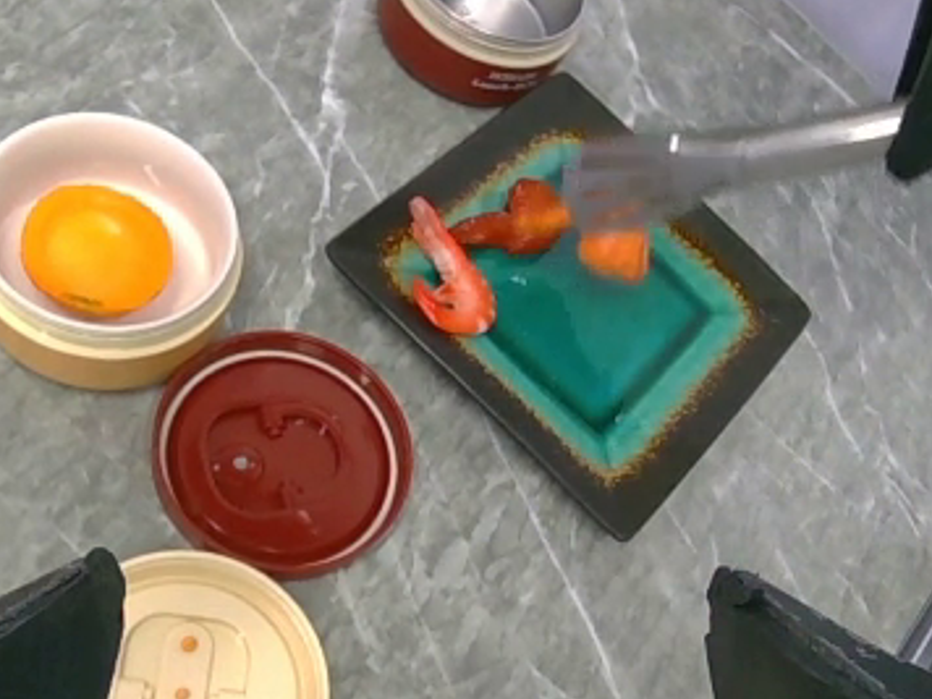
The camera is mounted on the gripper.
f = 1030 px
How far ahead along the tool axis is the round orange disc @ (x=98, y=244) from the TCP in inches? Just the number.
10.6
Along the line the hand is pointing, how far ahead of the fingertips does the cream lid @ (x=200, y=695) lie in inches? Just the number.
4.4
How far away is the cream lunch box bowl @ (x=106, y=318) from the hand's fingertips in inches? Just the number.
13.2
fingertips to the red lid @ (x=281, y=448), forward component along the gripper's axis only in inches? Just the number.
8.8
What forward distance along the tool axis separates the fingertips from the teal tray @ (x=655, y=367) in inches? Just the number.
12.4
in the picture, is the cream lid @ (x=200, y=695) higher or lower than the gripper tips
lower
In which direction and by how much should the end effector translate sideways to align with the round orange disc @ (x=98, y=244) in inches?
left: 5.9
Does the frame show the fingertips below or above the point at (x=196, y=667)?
above
